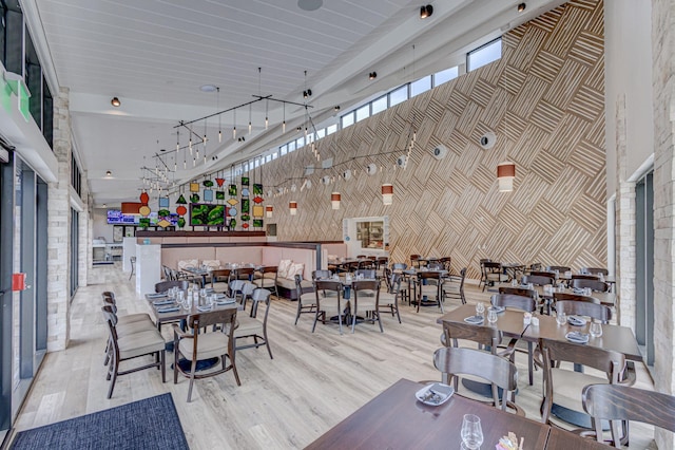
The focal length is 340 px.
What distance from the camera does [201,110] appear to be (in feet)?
23.2

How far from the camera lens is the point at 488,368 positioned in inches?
75.2

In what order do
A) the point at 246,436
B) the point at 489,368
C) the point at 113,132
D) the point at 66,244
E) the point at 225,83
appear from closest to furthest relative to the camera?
the point at 489,368, the point at 246,436, the point at 66,244, the point at 225,83, the point at 113,132

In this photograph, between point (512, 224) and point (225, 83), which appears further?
point (512, 224)

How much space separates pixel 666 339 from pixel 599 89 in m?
7.59

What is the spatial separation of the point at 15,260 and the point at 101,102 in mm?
3812

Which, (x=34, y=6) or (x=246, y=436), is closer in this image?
(x=246, y=436)

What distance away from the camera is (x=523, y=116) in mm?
8883

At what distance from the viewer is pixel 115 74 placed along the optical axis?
209 inches

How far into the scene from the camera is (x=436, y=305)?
724cm

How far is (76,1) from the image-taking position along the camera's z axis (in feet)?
11.8

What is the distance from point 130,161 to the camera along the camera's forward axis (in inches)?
496

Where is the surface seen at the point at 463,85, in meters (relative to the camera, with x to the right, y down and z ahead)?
(3.78, -4.19, 10.20)

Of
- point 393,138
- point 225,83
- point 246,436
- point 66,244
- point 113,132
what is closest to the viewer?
point 246,436

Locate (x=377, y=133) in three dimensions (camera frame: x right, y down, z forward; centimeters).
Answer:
(151, -349, 1302)

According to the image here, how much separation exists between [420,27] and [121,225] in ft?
80.8

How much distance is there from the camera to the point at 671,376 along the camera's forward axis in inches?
80.4

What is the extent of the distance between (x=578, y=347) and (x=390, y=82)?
7.70m

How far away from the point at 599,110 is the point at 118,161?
1468 centimetres

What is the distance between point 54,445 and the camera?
2611mm

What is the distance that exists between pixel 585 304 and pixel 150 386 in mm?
4617

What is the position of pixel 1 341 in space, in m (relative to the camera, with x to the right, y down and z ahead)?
(-2.89, 1.00, 2.93)

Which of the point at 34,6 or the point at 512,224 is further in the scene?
the point at 512,224
